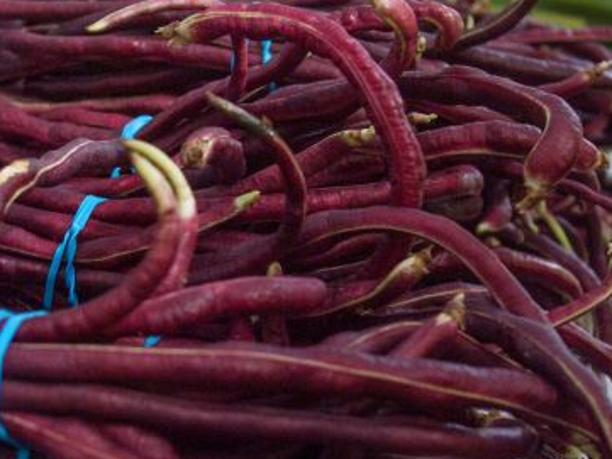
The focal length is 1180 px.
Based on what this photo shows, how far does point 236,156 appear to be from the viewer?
112 centimetres

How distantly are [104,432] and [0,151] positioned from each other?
1.52 ft

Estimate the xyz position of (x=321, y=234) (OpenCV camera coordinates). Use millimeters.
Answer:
(14, 5, 1110)

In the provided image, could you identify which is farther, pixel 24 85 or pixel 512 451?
pixel 24 85

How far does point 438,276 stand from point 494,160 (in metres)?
0.13

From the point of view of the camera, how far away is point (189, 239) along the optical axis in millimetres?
967

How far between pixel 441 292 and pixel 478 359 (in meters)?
0.11

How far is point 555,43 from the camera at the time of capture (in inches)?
69.2

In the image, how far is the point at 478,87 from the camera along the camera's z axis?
1269mm

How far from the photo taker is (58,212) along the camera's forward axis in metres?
1.13

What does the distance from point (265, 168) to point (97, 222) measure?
184mm

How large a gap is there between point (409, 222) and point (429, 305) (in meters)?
0.10

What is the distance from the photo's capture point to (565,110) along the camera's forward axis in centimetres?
117

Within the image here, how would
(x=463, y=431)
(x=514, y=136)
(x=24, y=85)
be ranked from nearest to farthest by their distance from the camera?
(x=463, y=431)
(x=514, y=136)
(x=24, y=85)

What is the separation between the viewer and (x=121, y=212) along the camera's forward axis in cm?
112

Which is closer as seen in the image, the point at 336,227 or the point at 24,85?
the point at 336,227

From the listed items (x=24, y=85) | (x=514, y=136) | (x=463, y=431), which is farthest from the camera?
(x=24, y=85)

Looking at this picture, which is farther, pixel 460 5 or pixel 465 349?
pixel 460 5

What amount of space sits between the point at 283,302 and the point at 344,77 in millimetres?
252

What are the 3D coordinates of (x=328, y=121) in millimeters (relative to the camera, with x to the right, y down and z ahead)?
(23, -116, 1270)

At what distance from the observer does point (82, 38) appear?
54.4 inches

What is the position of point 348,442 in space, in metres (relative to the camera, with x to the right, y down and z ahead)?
(0.03, 0.17, 0.97)

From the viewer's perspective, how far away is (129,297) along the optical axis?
0.96 metres
